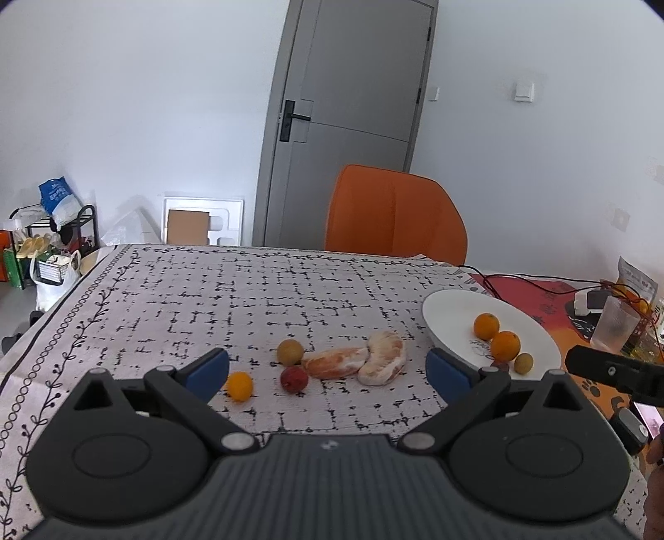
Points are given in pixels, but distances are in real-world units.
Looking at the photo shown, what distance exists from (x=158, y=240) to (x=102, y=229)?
0.441 m

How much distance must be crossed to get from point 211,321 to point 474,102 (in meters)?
1.455

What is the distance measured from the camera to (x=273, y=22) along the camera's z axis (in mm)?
1221

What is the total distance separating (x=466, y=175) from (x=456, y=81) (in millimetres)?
549

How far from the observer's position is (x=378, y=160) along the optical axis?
5.637 feet

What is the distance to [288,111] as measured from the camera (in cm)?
147.7

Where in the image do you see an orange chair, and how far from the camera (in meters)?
(394, 216), 0.890 meters

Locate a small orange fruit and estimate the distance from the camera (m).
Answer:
[240,385], 0.240 m

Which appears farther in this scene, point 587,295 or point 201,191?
point 201,191

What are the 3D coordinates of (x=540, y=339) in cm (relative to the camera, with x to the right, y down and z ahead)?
(29.8, 8.7, 35.4)

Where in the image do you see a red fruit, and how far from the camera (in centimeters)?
(294,379), 25.7 centimeters

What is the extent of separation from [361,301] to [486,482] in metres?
0.382

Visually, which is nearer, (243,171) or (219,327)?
(219,327)

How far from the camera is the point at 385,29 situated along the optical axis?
134.7 cm

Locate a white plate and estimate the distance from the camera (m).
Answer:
[448,310], 0.407 m

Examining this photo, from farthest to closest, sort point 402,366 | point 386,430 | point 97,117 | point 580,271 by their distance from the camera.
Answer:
point 97,117
point 580,271
point 402,366
point 386,430

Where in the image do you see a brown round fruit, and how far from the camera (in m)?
(291, 352), 0.289 m

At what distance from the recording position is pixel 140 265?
41.4 centimetres

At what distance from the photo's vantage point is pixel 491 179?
44.10 inches

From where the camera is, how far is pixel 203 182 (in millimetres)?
1548

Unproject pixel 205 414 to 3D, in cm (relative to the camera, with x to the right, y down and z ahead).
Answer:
(-3.1, 3.4, 6.8)

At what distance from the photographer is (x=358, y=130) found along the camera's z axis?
5.287 feet

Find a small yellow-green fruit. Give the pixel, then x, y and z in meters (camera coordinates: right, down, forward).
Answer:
[524,362], at (0.238, 0.104, 0.312)
